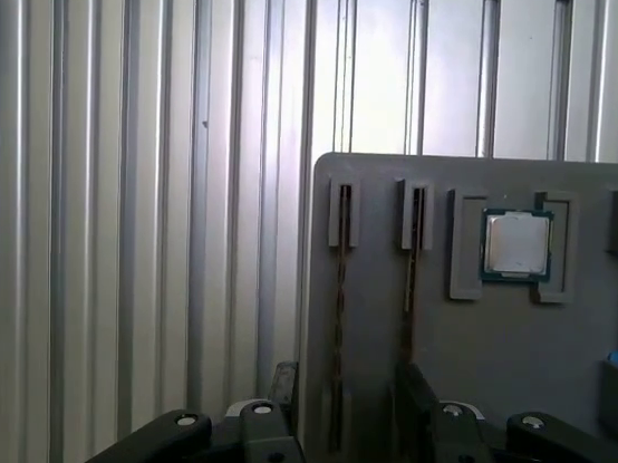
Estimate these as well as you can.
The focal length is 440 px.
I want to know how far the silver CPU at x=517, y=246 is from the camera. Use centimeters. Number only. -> 22
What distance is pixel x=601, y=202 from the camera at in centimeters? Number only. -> 23
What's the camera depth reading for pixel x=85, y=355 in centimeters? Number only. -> 25
